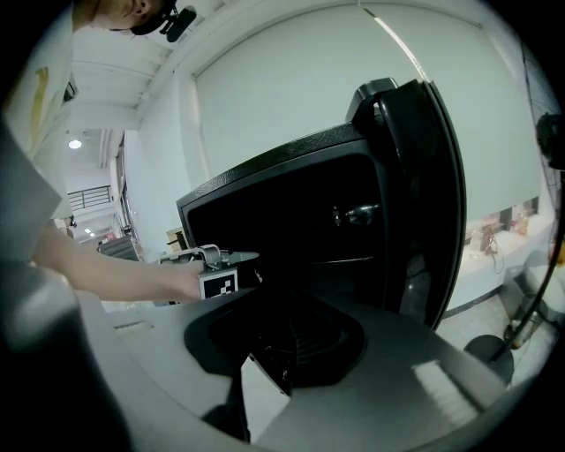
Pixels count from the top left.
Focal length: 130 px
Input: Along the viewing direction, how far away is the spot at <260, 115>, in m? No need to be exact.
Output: 0.73
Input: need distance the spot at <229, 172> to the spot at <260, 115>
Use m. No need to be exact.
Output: 0.86
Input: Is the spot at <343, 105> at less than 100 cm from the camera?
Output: Yes.
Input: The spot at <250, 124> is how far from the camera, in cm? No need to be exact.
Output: 77
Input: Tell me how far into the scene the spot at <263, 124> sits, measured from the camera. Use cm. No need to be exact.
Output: 74
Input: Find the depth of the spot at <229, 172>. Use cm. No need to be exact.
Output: 17
